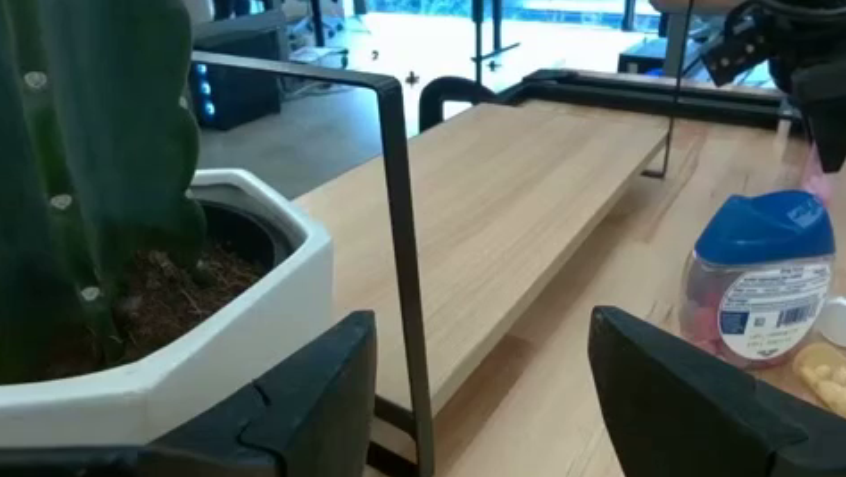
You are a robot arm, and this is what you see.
<question>Starting at the cactus in the picture, which direction, left or right, leads horizontally to the yellow bottle at pixel (837, 381)?</question>
<answer>right</answer>
<question>To crop this photo so the yellow bottle at pixel (837, 381) is cut out but the cactus stays in, which side should be trimmed: right or left?</question>
<answer>right</answer>
<question>If you set aside whichever of the cactus and the yellow bottle at pixel (837, 381) is farther from the camera, is the cactus what remains?</question>
<answer>yes</answer>
<question>Would an on-camera flash light the cactus less strongly than the yellow bottle at pixel (837, 381)?</question>
<answer>no</answer>
